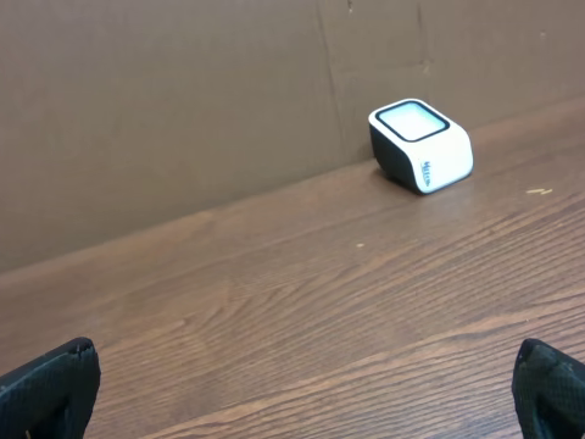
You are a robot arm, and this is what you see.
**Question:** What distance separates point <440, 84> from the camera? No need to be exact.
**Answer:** 24 in

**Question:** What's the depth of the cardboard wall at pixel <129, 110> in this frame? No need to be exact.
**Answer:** 23 in

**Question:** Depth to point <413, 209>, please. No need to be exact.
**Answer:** 19 in

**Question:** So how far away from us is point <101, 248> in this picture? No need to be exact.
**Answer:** 24 in

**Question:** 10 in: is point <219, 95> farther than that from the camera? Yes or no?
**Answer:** yes

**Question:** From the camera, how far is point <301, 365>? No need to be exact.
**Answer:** 12 in

